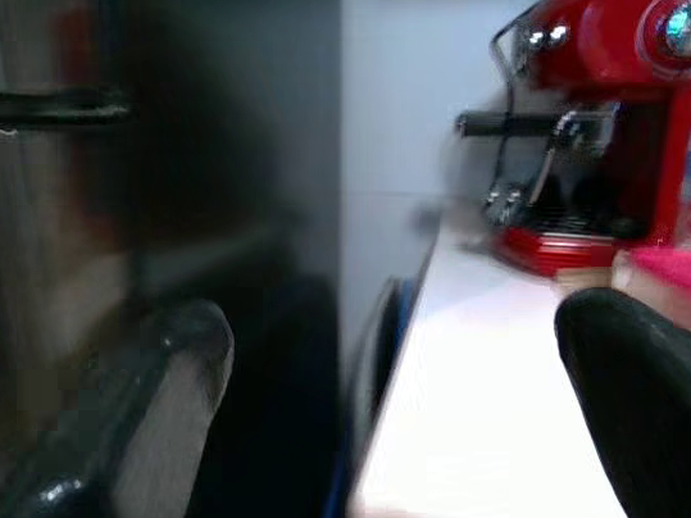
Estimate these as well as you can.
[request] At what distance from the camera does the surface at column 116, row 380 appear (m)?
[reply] 0.067 m from the camera.
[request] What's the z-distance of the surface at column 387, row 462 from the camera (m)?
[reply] The camera is 0.222 m from the surface at column 387, row 462.
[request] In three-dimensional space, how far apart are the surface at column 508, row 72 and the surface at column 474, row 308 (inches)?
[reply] About 12.4 in.
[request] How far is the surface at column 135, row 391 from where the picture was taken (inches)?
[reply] Estimated at 2.6 in.
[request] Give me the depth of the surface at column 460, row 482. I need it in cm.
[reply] The depth is 21.1 cm.
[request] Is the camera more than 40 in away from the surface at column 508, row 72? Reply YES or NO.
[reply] NO
